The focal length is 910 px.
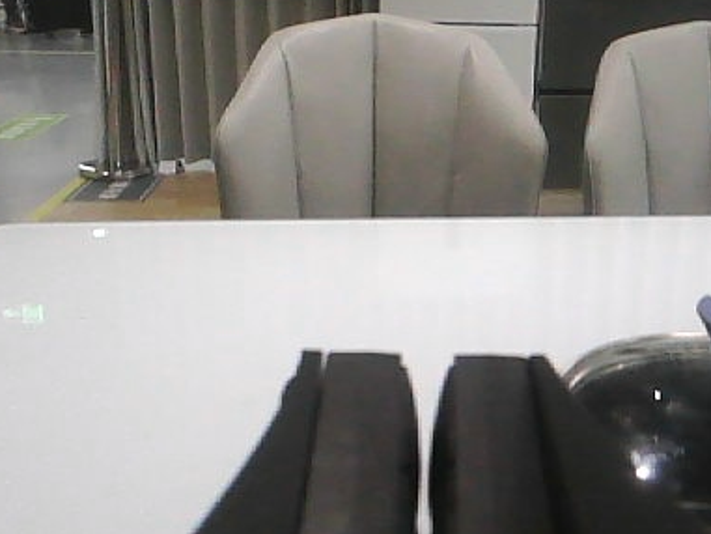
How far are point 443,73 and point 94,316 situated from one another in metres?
0.821

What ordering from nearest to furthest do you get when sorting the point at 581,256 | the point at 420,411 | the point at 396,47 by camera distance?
the point at 420,411 → the point at 581,256 → the point at 396,47

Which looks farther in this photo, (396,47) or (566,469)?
(396,47)

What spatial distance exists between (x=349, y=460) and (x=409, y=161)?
1.330m

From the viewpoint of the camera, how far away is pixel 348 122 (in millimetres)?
1404

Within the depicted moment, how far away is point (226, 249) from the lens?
0.856 m

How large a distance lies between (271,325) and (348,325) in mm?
57

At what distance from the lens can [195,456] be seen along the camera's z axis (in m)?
0.526

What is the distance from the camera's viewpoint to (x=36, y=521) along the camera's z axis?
47.4cm

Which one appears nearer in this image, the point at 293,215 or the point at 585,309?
the point at 585,309

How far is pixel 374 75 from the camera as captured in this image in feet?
4.645

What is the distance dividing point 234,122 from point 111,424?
804mm

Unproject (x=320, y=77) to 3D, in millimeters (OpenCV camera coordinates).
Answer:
(-54, -289, 1388)

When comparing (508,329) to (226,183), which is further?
(226,183)

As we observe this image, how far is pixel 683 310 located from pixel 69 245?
0.540 m

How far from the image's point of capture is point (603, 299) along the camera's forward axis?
0.737 metres

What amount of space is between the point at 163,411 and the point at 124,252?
30.1 cm

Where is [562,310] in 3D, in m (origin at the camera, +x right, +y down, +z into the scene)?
(0.163, 0.035, 0.713)

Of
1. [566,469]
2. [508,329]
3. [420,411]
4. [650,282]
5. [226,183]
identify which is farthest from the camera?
[226,183]

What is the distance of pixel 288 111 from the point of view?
1368 mm

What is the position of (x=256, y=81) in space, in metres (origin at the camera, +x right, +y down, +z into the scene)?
(-0.145, -0.273, 1.345)

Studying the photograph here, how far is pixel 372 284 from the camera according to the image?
0.772 meters

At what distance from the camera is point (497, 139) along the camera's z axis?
52.48 inches
